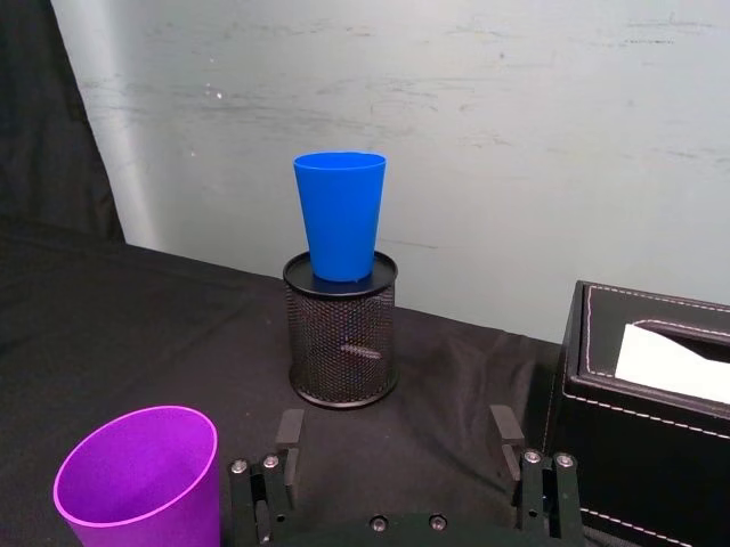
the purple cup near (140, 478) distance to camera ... 8.8 inches
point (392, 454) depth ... 11.7 inches
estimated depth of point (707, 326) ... 10.2 inches
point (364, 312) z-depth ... 11.9 inches
